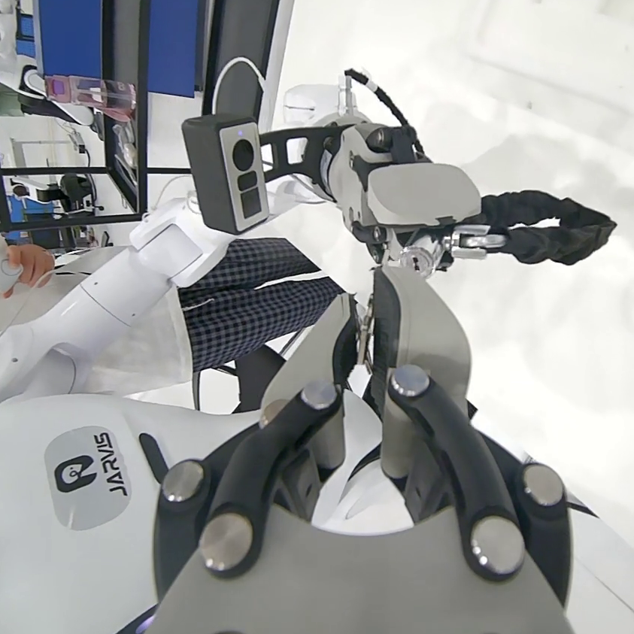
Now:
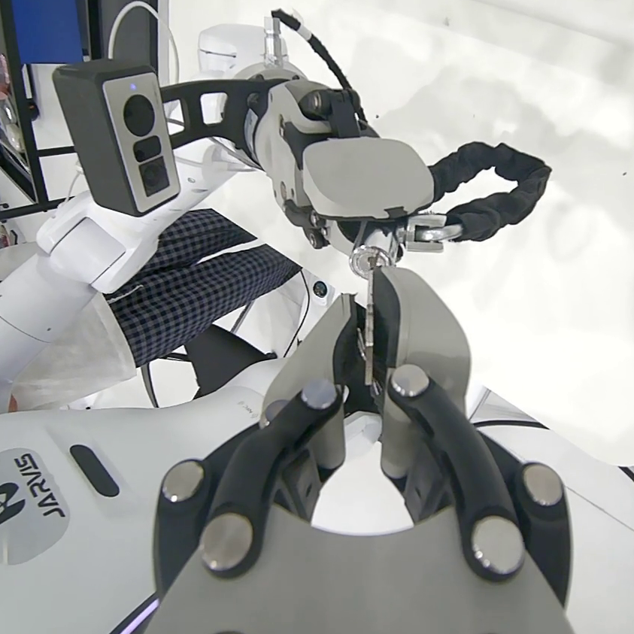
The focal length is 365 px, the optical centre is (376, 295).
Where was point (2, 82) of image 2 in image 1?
[128, 107]
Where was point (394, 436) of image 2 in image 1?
on the gripper
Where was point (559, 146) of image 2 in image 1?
[628, 226]
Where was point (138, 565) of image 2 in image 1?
hidden
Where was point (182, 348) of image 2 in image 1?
[233, 362]
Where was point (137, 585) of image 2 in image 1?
hidden
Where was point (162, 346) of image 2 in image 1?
[219, 357]
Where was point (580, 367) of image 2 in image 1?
[629, 448]
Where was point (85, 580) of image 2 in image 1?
[133, 560]
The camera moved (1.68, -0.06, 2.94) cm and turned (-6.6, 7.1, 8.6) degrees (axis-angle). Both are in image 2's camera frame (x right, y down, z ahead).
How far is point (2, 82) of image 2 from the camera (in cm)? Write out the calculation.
Match in image 1: (128, 107)
Lens distortion: too large to triangulate
Estimated depth ≈ 78.1 cm
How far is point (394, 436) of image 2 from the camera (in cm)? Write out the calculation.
Match in image 1: it moves with the camera, so can't triangulate
Estimated depth ≈ 8.6 cm
